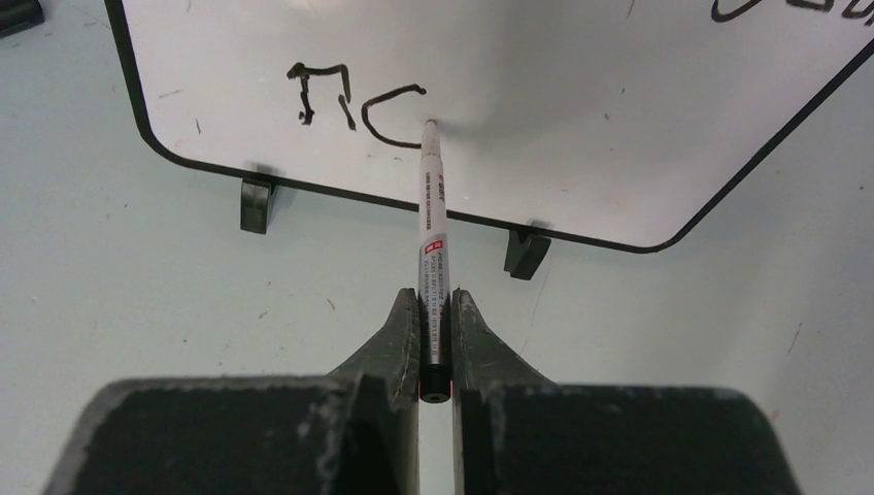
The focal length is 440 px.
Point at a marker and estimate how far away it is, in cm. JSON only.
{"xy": [432, 237], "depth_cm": 15.3}
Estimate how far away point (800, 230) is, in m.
0.33
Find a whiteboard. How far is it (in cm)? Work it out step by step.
Pixel: (611, 105)
Edges: (140, 125), (795, 125)
Apparent span = 795 - 140 = 655 px
True span: about 30.2 cm
Depth = focal length * true span / apparent span = 440 * 30.2 / 655 = 20.3 cm
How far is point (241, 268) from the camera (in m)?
0.24
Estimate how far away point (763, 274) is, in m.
0.33
